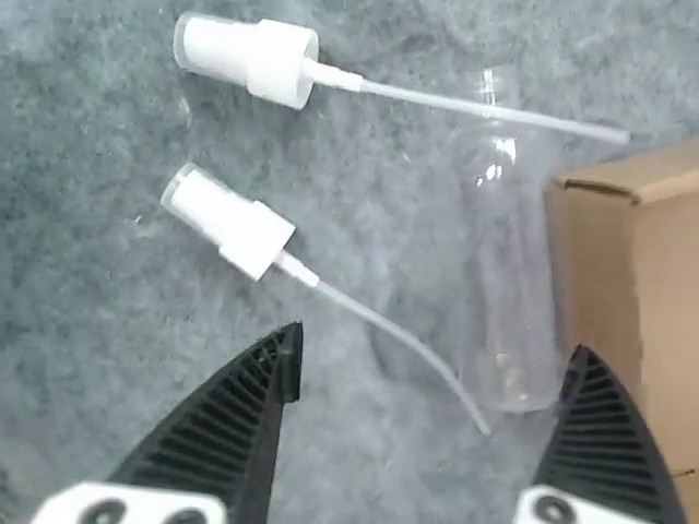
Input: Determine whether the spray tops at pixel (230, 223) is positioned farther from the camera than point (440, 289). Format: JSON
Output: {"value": false}
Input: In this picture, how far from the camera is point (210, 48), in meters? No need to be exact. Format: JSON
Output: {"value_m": 0.16}
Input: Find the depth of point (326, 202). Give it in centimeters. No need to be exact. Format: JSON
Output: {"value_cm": 18}
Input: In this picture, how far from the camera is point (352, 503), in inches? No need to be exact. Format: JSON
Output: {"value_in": 8}
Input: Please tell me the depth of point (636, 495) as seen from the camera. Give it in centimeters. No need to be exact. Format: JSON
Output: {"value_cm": 8}
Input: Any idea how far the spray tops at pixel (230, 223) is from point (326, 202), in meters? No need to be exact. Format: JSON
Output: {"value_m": 0.04}
